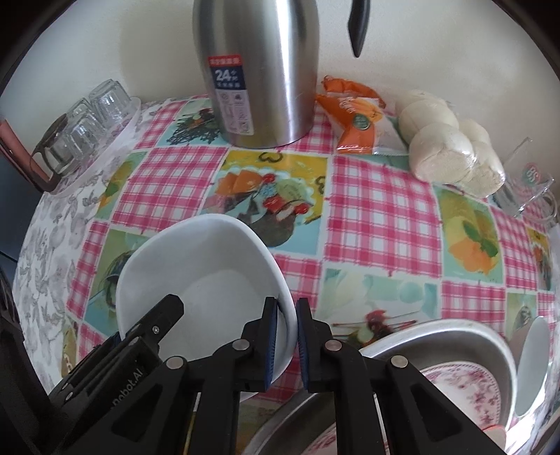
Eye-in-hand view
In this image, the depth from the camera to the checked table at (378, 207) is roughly 19 centimetres.
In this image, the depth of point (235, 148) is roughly 23 centimetres.
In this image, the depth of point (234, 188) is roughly 21 centimetres.
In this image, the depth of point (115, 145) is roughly 25 centimetres.
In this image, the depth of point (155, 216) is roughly 20 centimetres.
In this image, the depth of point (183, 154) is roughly 23 centimetres.
